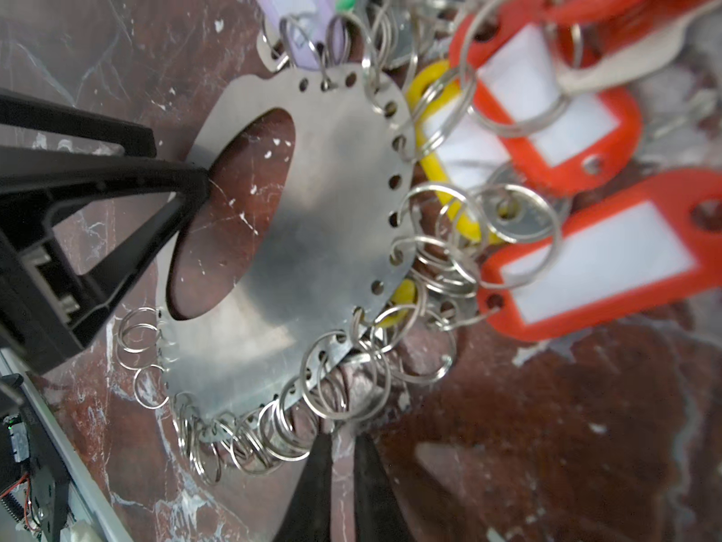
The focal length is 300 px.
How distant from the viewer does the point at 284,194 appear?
4.28 inches

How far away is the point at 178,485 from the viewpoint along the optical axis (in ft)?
0.526

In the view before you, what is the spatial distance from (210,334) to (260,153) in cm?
7.7

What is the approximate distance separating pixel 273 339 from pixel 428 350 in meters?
0.057

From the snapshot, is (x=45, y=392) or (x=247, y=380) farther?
(x=45, y=392)

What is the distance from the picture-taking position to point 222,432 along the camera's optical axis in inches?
5.20

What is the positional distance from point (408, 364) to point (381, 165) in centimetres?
5.6

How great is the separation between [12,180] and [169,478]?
16.5cm

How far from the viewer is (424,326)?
91mm

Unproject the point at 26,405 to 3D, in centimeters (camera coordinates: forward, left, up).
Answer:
(29.5, 35.4, -13.3)

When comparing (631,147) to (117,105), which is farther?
(117,105)

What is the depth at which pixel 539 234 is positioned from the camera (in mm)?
73

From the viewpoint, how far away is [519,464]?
8.0 centimetres

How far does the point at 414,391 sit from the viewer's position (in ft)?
0.305

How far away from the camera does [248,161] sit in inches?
4.94

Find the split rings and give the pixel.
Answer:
(273, 432)

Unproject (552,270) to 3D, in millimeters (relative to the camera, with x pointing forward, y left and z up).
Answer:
(72, -43, 0)
